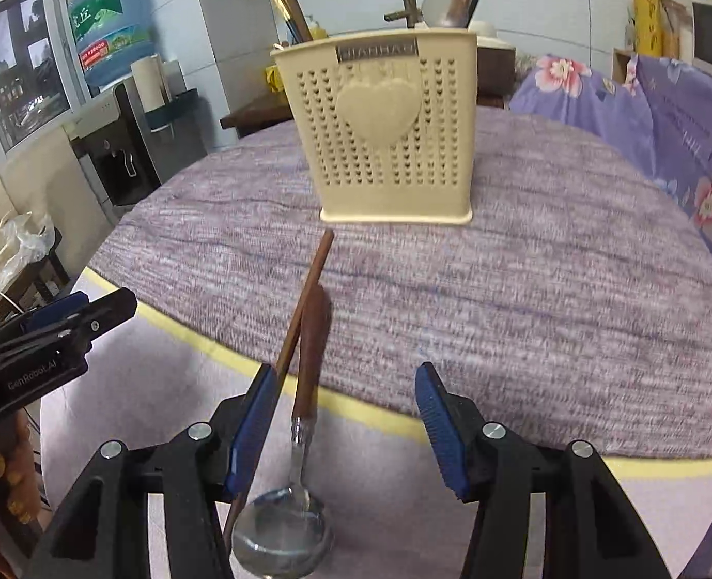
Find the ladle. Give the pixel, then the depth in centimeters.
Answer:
(305, 394), 16.1 centimeters

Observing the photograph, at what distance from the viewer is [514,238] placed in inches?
9.03

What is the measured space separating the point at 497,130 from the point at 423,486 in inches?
18.40

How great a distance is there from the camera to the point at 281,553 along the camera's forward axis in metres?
0.079

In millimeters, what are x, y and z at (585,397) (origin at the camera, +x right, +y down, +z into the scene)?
(126, 59, 133)

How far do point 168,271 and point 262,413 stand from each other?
0.791 feet

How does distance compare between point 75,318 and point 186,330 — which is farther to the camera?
point 186,330

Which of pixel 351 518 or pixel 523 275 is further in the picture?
pixel 523 275

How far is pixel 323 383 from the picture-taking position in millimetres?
170

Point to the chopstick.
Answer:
(317,263)

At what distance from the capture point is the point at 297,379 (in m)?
0.169

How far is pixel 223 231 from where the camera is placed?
0.295 meters

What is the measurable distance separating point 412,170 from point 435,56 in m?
0.090

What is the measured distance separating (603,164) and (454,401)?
41.5 centimetres

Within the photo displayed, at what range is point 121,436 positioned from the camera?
0.152 meters

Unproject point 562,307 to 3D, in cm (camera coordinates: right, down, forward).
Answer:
(13.5, 1.2, 17.6)

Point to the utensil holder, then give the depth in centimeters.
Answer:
(392, 135), 20.7 centimeters

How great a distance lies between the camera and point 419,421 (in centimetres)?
14.7

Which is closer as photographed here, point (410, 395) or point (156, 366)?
point (410, 395)

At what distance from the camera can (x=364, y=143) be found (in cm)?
21.9
